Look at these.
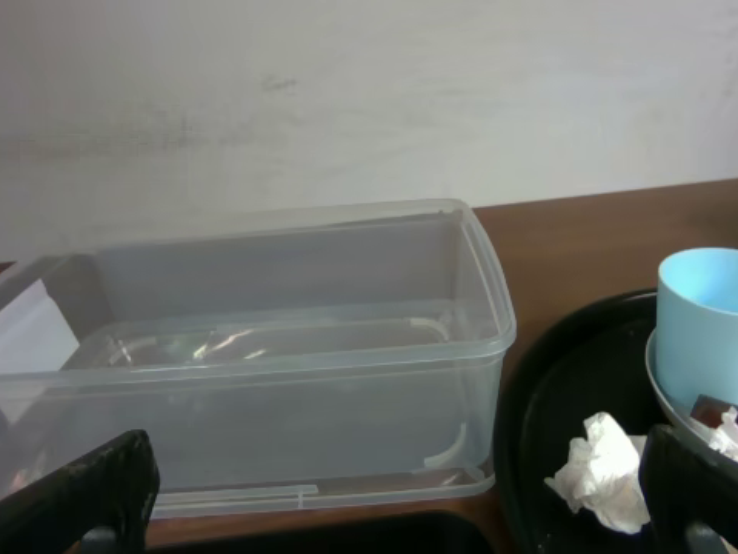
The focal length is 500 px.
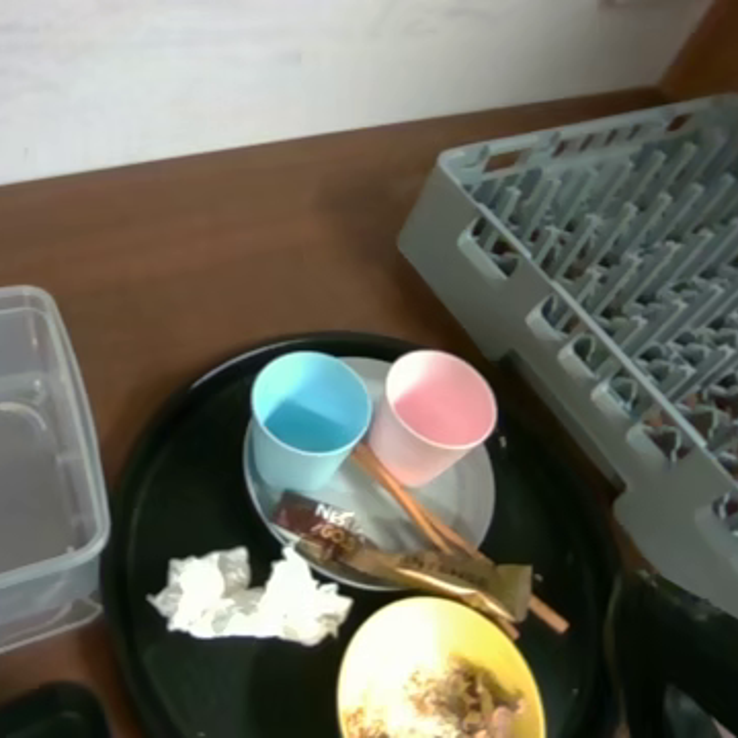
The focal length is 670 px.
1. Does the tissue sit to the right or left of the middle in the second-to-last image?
Right
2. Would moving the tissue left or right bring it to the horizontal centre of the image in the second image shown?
Right
